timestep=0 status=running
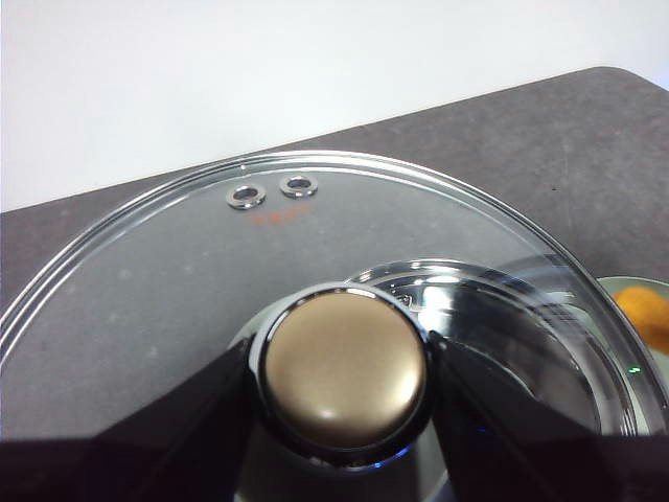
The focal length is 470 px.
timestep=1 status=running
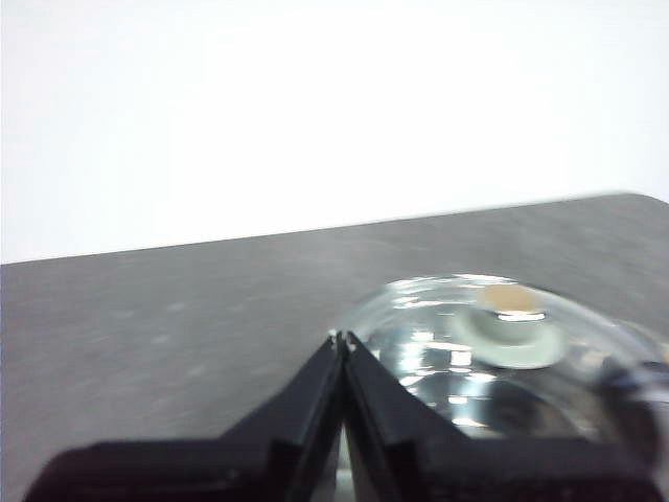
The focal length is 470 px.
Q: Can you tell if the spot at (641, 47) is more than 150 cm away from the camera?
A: No.
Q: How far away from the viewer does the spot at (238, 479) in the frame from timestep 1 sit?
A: 5.2 cm.
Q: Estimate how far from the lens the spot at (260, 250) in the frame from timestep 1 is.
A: 76.6 cm.
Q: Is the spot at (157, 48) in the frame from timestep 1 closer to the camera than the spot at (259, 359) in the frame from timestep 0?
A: No.
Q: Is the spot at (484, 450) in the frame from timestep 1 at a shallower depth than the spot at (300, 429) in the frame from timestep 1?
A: Yes.
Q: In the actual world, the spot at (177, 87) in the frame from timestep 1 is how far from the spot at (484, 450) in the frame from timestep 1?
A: 73.9 cm.
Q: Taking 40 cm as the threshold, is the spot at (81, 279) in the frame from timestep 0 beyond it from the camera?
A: No.
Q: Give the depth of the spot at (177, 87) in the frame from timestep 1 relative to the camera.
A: 69.6 cm.
